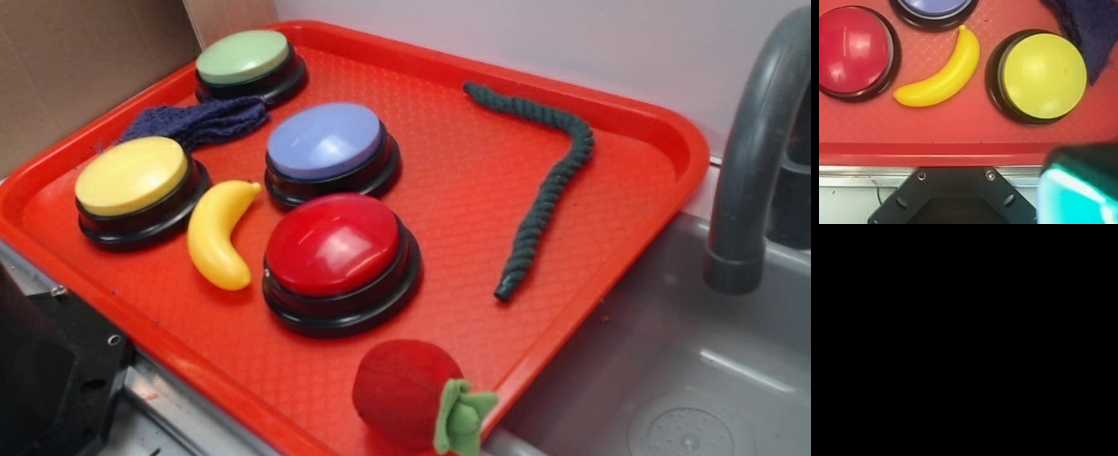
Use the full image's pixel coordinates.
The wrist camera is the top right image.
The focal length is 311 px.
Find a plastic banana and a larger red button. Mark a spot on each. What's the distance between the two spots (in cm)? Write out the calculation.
Plastic banana: at (942, 75), depth ~ 26.2 cm
Larger red button: at (848, 49), depth ~ 24.8 cm
Difference across the image ~ 7.9 cm
Depth difference = 26.2 - 24.8 = 1.4 cm
Total distance = sqrt(difference across the image**2 + depth difference**2) = sqrt(7.9**2 + 1.4**2) = 8.0 cm
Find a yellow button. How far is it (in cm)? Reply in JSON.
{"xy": [1044, 75], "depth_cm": 24.6}
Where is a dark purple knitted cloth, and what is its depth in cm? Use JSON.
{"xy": [1081, 13], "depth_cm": 27.1}
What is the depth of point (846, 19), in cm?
25.1
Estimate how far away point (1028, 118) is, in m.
0.26
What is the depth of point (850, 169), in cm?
27.5
